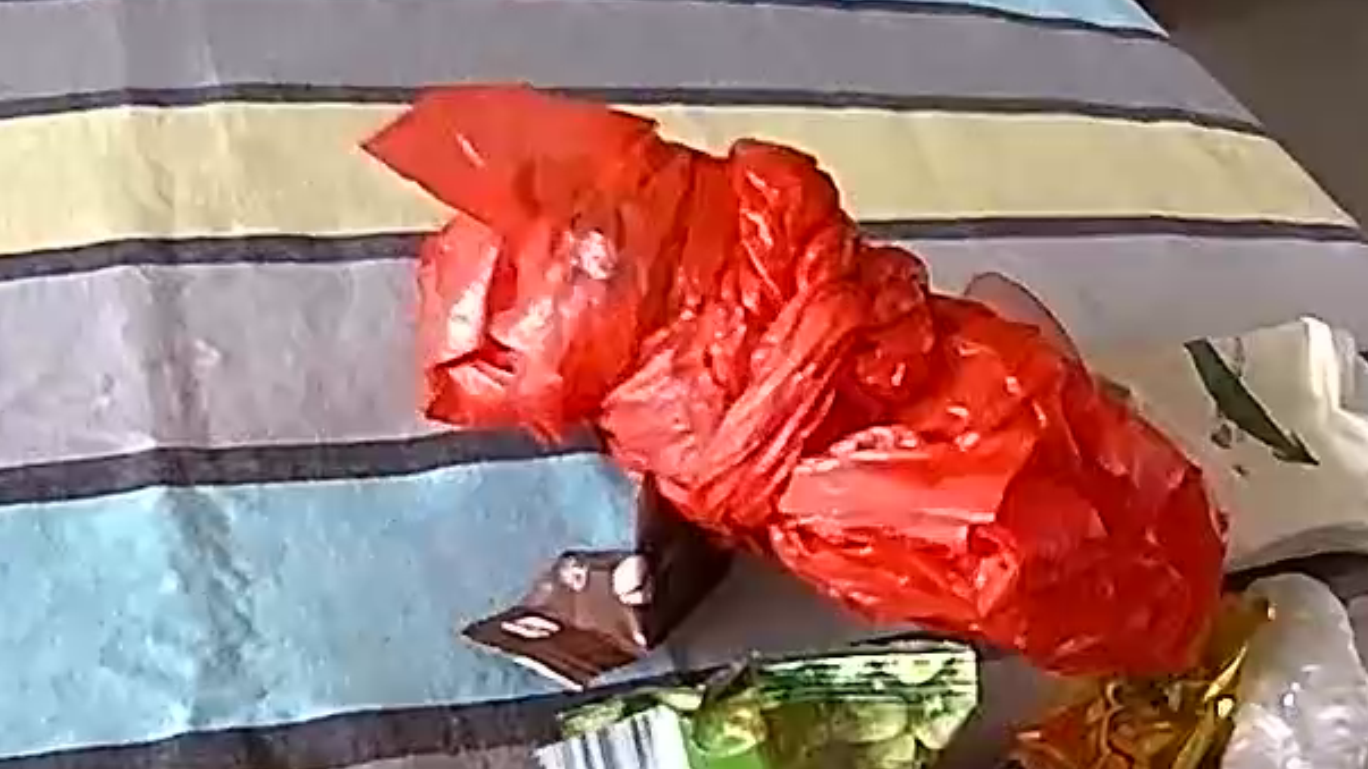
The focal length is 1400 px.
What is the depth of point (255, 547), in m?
0.203
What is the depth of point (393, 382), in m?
0.233
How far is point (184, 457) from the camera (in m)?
0.212
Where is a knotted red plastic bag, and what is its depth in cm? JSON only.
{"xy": [777, 368], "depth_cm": 16.9}
